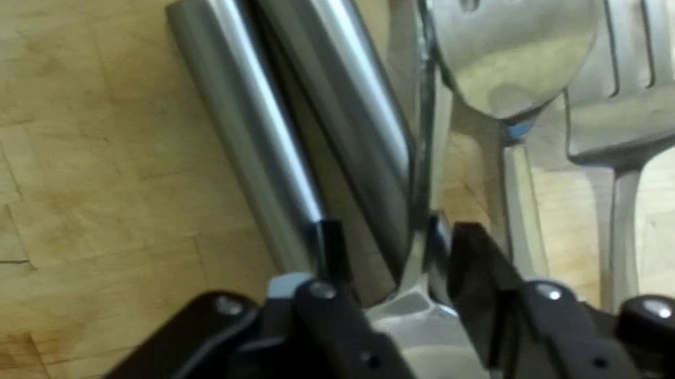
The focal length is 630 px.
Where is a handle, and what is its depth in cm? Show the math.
Location: (214, 32)
Endpoints: (224, 146), (290, 119)
Size in the image = sqrt((290 - 224)^2 + (146 - 119)^2) = 71 px
True size: about 1.8 cm
Distance from the camera = focal length * true size / size in the image = 630 * 1.8 / 71 = 16.0 cm
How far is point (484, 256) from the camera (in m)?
0.145
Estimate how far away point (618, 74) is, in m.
0.163
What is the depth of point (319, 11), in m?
0.151
